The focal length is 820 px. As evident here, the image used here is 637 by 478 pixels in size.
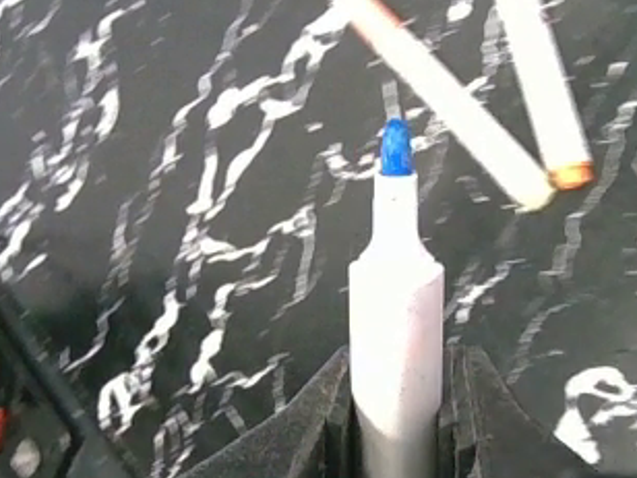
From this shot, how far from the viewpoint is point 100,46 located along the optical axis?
0.455 meters

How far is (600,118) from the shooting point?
267 mm

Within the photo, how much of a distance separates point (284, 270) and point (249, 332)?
0.036m

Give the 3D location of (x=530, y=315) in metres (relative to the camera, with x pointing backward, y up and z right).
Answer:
(-0.284, -0.027, 0.076)

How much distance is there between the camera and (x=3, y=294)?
1.707 ft

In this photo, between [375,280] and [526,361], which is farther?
[526,361]

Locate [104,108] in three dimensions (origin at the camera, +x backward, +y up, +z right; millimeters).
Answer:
(-452, 68, -110)

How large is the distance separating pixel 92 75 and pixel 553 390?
30.4cm

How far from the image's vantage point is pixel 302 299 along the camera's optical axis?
35.7 centimetres

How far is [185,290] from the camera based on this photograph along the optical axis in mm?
408

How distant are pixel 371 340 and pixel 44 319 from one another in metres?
0.411

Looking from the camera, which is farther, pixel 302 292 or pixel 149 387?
pixel 149 387

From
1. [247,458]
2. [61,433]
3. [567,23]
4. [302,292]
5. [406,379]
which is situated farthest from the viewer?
[61,433]

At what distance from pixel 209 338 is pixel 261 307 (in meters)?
0.038

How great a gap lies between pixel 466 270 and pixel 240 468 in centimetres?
22.3

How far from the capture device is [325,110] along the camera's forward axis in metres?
0.349

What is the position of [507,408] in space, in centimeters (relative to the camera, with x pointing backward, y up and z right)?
(-10.5, -2.2, 2.5)

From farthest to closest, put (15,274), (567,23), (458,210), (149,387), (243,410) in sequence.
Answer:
1. (15,274)
2. (149,387)
3. (243,410)
4. (458,210)
5. (567,23)

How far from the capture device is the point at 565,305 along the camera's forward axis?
0.275 metres

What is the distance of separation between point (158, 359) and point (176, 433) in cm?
3.8

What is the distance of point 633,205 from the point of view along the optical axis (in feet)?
0.849

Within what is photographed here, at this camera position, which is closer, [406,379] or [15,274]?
[406,379]

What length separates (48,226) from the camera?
0.487 meters
